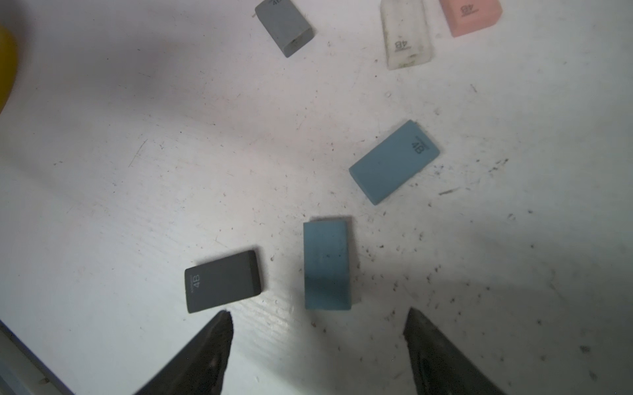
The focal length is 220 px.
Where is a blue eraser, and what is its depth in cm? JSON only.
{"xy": [407, 151], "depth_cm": 12.4}
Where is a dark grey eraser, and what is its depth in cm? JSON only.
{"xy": [282, 19], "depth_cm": 15.9}
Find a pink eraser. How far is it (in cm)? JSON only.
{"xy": [471, 15], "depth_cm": 13.1}
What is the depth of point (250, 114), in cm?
16.0
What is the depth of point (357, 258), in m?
0.128
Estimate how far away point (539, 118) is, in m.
0.123
